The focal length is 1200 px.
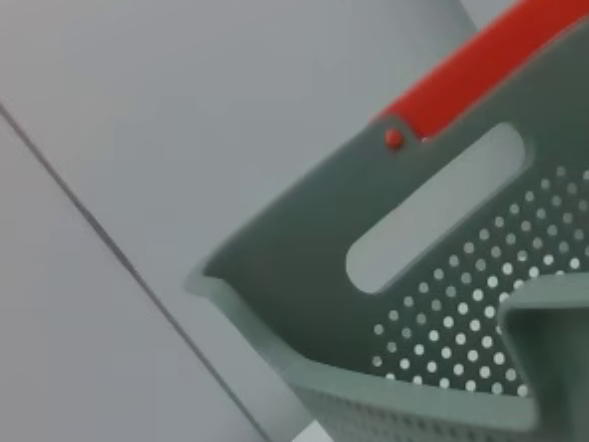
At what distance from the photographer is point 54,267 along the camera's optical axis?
2.795 feet

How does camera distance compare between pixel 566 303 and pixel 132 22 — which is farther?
pixel 132 22

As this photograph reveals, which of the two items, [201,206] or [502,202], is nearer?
[502,202]

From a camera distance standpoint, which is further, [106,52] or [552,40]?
[106,52]

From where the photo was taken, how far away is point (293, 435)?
0.910 meters

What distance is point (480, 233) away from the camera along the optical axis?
1.845 ft

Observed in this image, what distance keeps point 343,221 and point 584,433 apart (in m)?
0.281

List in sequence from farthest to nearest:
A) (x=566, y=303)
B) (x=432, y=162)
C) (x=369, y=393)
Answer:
(x=432, y=162) → (x=369, y=393) → (x=566, y=303)

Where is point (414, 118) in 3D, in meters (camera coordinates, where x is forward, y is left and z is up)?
(0.558, -0.055, 0.047)

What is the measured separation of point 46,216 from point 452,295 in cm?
38.1

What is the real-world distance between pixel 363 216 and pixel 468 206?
1.385 ft

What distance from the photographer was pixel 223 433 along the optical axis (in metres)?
0.893

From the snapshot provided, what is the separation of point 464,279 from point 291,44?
39.7 cm

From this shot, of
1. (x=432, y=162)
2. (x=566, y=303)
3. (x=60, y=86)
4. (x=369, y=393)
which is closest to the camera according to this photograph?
(x=566, y=303)

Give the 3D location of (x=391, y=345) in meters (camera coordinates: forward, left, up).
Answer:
(0.547, -0.043, -0.057)

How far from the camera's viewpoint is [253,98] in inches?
35.62

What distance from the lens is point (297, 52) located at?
0.916 meters

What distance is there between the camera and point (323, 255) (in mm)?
537

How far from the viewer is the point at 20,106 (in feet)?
2.778

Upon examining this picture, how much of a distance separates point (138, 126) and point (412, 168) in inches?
14.21

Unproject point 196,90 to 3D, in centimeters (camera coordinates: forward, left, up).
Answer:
(89.0, 6.9, 9.2)

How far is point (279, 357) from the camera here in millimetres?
437

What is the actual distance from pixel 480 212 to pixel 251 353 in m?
0.374
